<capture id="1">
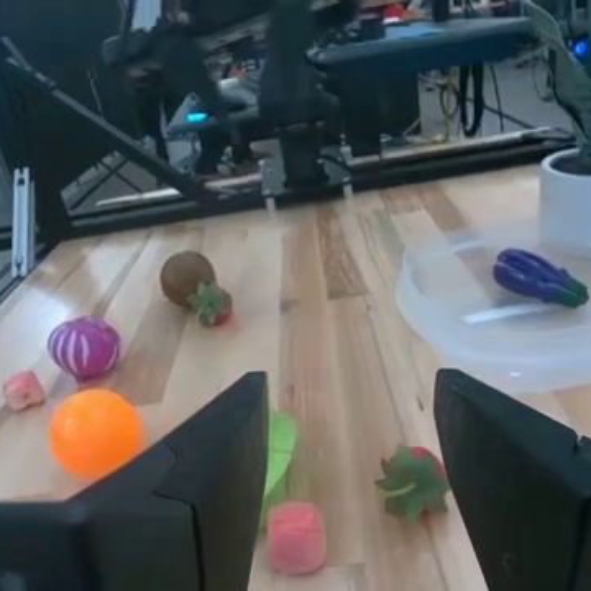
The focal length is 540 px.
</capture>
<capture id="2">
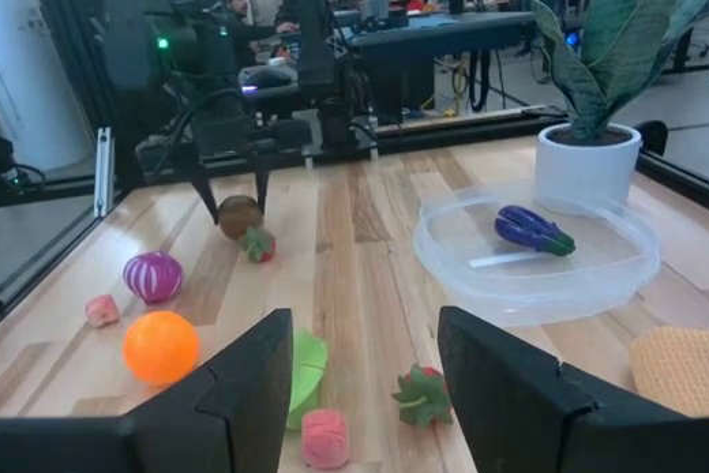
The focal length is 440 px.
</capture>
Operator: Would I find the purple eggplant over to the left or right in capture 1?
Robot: right
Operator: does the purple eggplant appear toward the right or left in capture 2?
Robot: right
